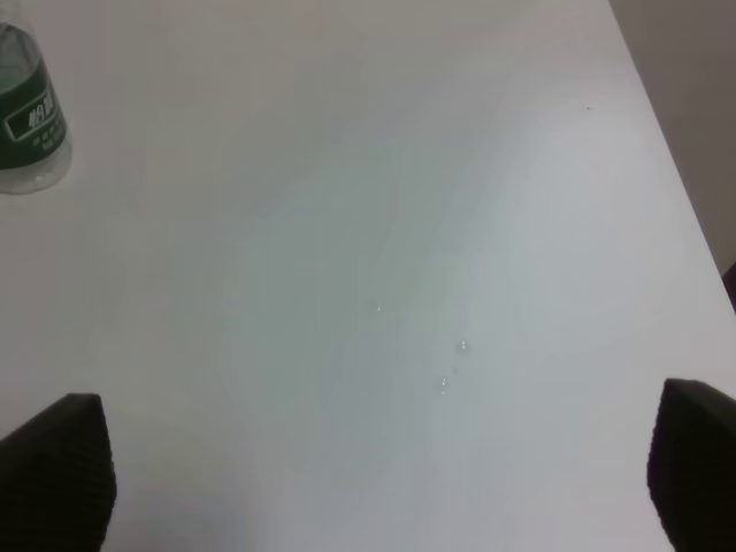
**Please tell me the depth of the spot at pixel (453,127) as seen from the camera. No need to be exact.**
around 49 cm

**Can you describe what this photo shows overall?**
The photo looks down at a mostly bare, pale tabletop with a few tiny droplets or specks on it. A clear bottle with a green label is partly visible at the upper left. Dark gripper fingers show at the lower left and right edges.

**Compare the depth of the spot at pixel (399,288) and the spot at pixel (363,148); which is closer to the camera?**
the spot at pixel (399,288)

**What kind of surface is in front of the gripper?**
A smooth, white tabletop

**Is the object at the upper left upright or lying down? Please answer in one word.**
Upright

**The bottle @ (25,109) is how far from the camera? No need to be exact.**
around 38 cm

